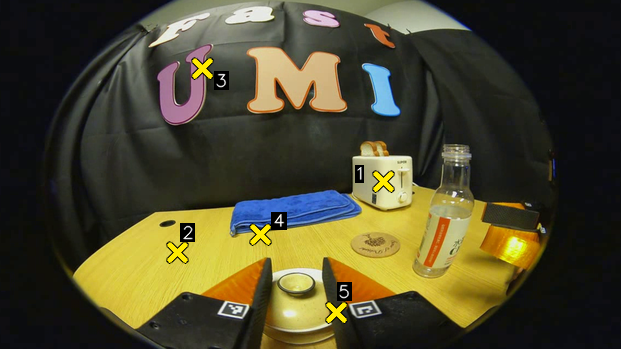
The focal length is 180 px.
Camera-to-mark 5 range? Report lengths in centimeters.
6.2 cm.
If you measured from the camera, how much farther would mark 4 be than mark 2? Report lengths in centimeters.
11.5 cm.
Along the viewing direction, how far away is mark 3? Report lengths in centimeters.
36.0 cm.
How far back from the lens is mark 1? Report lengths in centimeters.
42.4 cm.
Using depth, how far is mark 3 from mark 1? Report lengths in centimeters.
64.3 cm.
